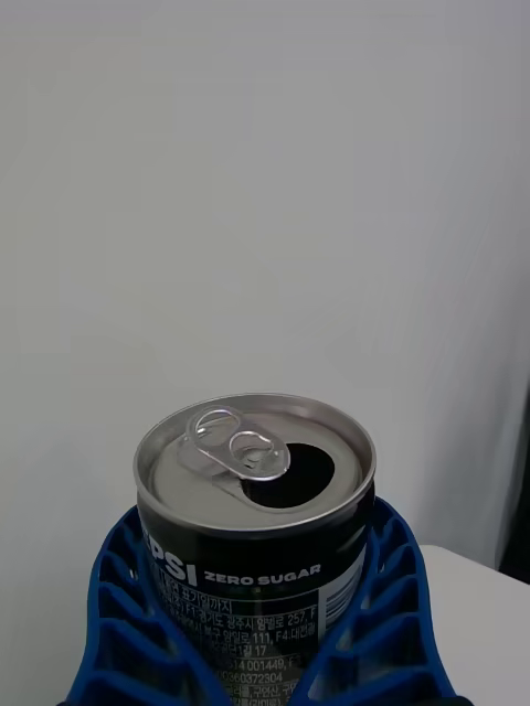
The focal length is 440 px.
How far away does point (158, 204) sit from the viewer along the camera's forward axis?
220 mm

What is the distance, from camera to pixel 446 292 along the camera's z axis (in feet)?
1.783

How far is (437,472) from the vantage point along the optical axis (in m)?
0.639

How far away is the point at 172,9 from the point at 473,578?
0.692 meters

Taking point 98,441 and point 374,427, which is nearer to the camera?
point 98,441

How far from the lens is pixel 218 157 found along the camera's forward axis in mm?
244

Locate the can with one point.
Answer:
(256, 519)

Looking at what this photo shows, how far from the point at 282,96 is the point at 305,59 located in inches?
1.39

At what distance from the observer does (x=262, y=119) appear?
26.4 cm

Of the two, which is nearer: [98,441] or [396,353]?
[98,441]

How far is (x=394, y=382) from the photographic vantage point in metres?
0.480

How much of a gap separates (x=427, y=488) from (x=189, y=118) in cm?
57.5

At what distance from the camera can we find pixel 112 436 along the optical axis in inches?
8.72

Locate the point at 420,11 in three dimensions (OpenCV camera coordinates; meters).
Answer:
(0.138, -0.302, 0.378)

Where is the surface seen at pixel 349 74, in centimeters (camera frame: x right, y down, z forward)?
(6.4, -21.1, 32.2)

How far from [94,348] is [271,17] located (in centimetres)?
21.9

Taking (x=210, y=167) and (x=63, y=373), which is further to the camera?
(x=210, y=167)

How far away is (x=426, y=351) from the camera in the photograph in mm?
531
